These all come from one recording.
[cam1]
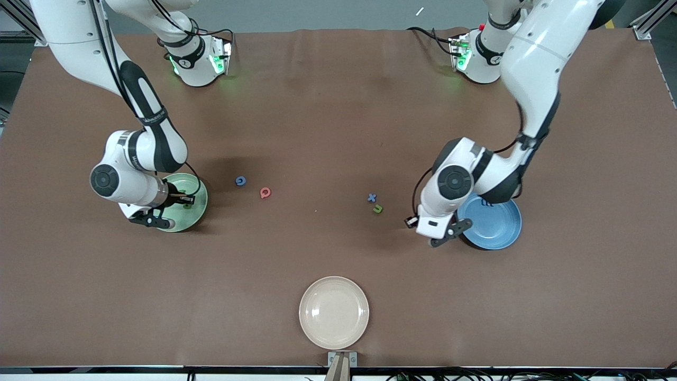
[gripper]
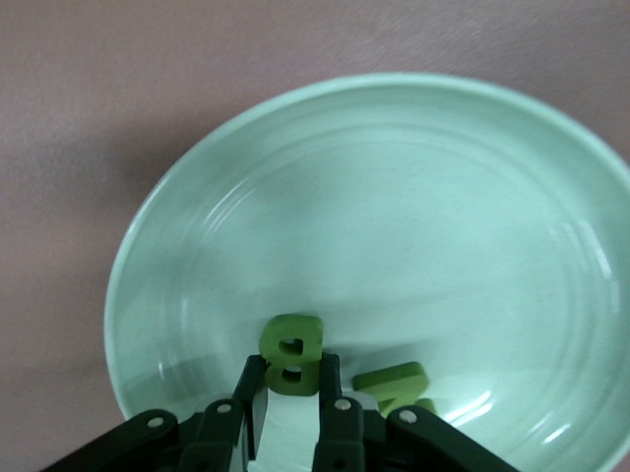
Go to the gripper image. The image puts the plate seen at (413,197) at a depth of 137 millimetres.
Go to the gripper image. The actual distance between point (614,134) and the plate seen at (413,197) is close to 73 millimetres.
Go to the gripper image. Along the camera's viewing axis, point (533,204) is 134 millimetres out.
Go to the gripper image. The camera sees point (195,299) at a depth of 150 millimetres.
